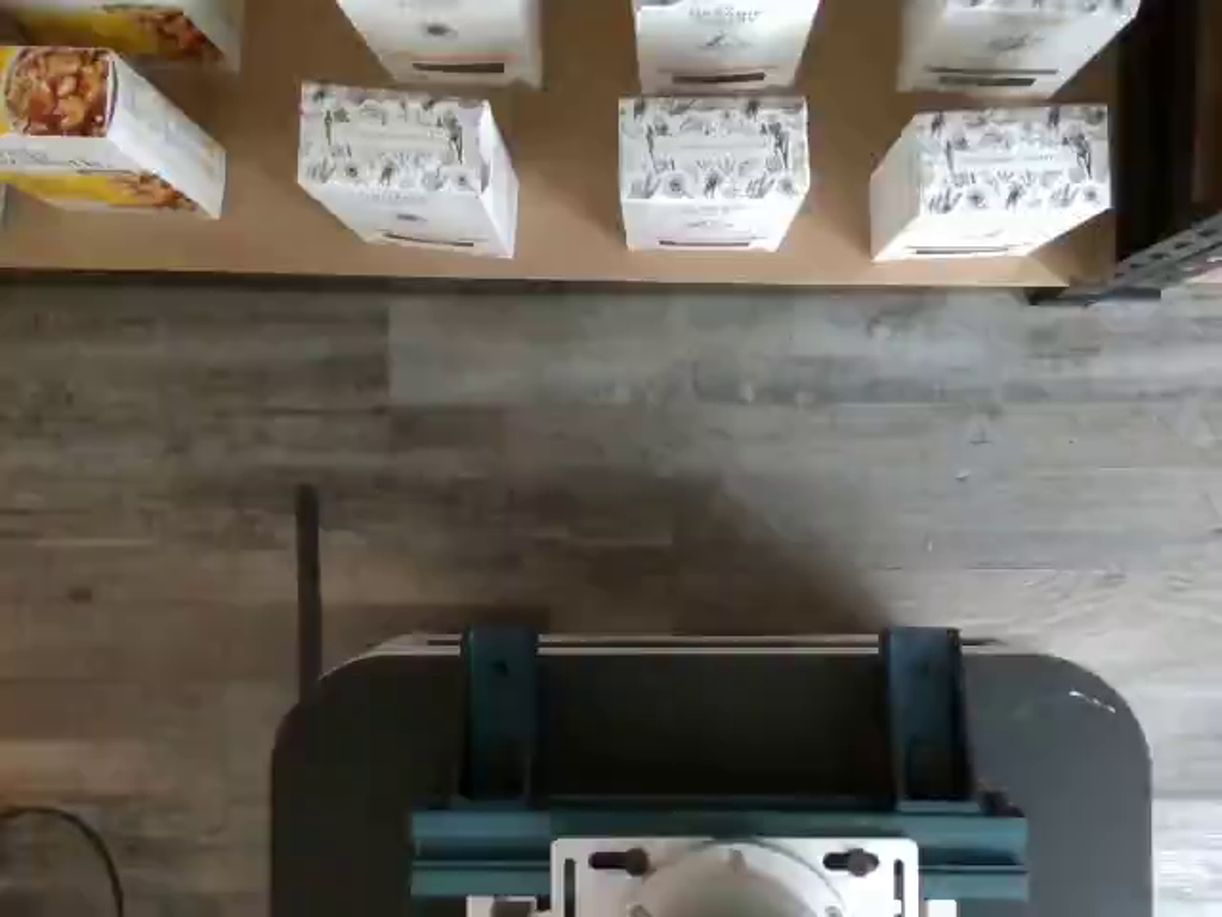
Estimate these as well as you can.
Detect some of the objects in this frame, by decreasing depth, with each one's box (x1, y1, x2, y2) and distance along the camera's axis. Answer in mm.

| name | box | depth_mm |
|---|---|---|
| white patterned box | [634, 0, 819, 94] | 833 |
| white patterned box | [899, 0, 1140, 97] | 831 |
| white patterned box | [298, 82, 517, 258] | 750 |
| white patterned box | [619, 97, 811, 252] | 747 |
| white patterned box | [871, 105, 1111, 260] | 743 |
| yellow and white food box | [0, 46, 225, 218] | 741 |

